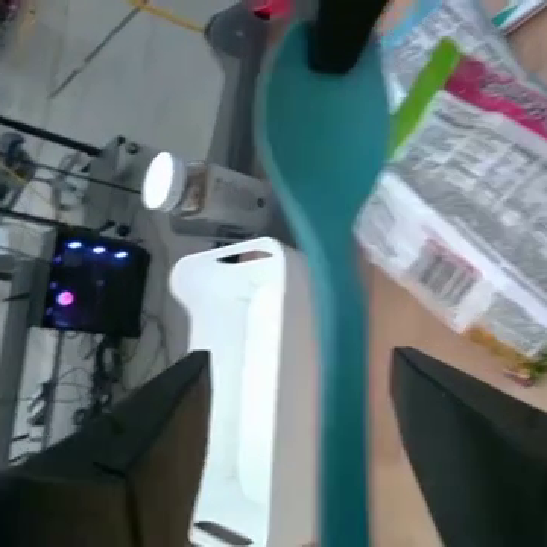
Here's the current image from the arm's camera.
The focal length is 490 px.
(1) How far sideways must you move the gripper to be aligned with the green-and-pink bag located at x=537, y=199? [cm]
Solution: right 11.5 centimetres
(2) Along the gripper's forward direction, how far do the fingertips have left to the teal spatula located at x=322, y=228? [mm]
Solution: 5 millimetres
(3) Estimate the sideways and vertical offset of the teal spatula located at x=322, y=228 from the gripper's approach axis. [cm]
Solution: right 0.5 centimetres and up 3.0 centimetres
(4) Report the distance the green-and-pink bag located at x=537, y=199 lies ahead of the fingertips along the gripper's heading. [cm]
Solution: 11.8 centimetres
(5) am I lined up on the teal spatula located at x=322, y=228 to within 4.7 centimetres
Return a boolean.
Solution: true
